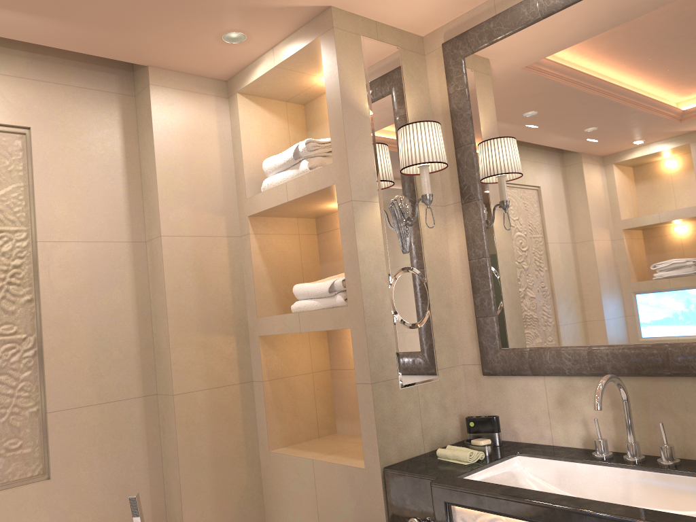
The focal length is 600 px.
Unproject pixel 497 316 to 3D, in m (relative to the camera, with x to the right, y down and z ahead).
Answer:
(0.55, 0.21, 2.24)

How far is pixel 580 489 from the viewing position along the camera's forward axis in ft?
6.13

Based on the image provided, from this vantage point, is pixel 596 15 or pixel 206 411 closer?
pixel 596 15

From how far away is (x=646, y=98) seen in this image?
71.8 inches

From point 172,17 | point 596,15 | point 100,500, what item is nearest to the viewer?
point 596,15

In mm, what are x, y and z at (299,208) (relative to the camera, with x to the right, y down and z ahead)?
(-208, -225, 2578)

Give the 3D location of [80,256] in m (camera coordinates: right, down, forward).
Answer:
(-1.05, -0.02, 2.37)

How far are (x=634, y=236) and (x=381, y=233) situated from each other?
83 centimetres

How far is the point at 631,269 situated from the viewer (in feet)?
6.12

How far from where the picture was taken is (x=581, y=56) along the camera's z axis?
1.98m

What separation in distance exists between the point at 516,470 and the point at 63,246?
186 cm

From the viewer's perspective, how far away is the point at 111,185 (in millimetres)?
2493

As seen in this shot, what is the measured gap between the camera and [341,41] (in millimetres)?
2197

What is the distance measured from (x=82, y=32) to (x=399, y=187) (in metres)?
1.29

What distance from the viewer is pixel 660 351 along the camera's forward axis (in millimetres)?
1789

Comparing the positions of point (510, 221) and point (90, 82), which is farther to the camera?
point (90, 82)

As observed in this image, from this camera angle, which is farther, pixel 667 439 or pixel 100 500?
pixel 100 500

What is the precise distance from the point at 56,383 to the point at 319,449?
41.4 inches

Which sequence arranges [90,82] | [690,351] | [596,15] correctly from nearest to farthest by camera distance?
[690,351], [596,15], [90,82]

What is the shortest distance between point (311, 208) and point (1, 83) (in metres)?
1.28

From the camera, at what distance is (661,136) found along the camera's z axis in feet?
5.88

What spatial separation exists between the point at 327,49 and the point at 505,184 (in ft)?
2.67

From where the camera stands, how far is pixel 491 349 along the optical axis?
2240 millimetres
